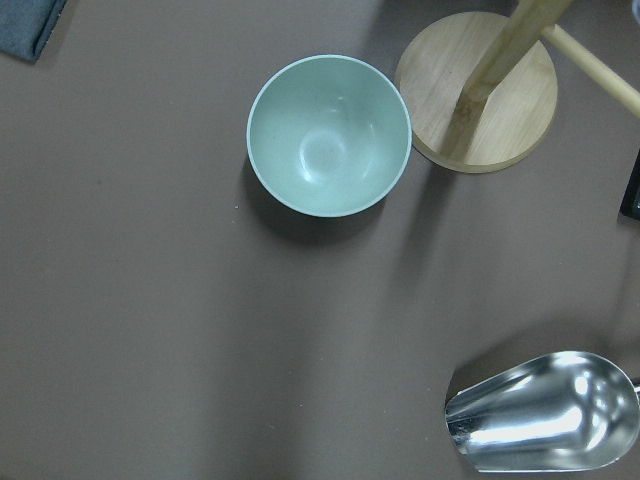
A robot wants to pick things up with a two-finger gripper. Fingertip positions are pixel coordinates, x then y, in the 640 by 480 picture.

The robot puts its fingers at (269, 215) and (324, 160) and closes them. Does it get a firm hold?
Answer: Yes

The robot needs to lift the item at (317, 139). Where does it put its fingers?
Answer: [[277, 233], [305, 163]]

